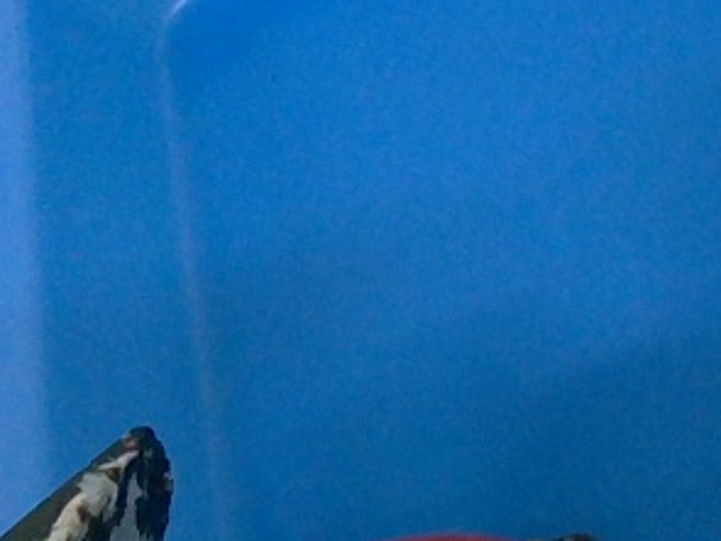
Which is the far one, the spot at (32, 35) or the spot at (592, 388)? the spot at (32, 35)
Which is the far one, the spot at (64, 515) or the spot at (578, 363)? the spot at (578, 363)
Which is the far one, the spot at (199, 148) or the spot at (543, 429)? the spot at (199, 148)
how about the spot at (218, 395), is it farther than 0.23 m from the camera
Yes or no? no
